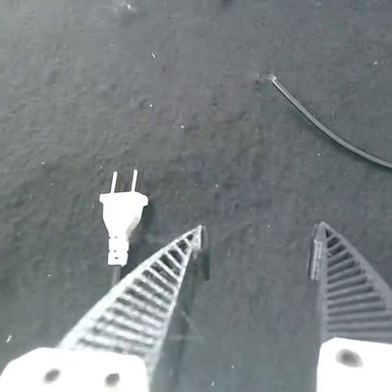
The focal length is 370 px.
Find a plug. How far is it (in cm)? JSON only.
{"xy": [124, 214], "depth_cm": 19.8}
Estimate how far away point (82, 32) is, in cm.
27.3
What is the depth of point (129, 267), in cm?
19.7
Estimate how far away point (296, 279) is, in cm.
17.7
